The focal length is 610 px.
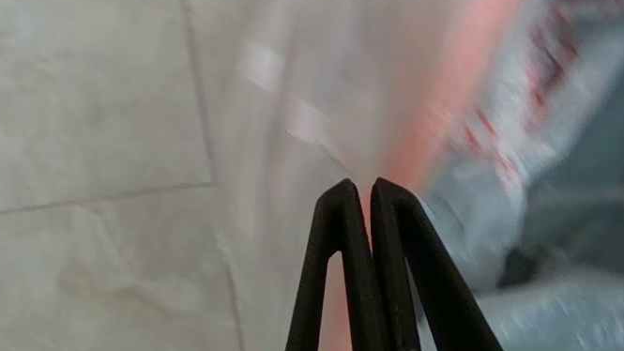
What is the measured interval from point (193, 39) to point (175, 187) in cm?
11.0

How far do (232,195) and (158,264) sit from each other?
3.25 inches

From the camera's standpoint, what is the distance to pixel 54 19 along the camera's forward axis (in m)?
0.429

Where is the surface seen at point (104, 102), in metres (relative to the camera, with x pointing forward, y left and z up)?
(0.446, 0.151, 0.052)

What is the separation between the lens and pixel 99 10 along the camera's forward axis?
43.0cm

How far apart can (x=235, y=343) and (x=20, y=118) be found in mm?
243

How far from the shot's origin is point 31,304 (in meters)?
0.479

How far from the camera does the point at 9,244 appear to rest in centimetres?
46.4

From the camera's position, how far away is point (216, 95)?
0.453m

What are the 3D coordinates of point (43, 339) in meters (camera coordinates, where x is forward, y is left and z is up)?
(0.488, 0.221, -0.135)

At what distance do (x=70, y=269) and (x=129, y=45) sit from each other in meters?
0.181

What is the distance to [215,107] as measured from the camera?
0.455 m

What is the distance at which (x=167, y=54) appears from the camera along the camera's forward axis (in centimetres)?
44.2

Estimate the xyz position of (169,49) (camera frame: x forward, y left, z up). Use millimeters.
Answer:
(441, 102, 89)

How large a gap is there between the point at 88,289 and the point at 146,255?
2.19 inches

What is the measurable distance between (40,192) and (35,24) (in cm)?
12.1

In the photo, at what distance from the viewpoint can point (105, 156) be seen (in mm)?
455

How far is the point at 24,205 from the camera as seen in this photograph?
1.502ft
